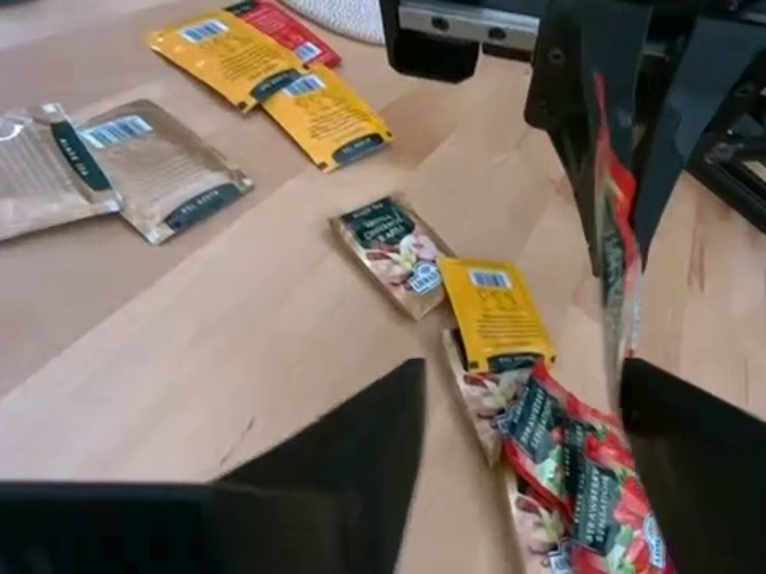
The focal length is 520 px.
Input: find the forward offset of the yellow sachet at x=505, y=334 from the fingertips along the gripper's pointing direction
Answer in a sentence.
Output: The along-axis distance from the fingertips to the yellow sachet at x=505, y=334 works out to 0.178 meters.
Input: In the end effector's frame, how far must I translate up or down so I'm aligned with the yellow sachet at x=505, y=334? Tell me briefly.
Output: The gripper should go 0.070 meters down.
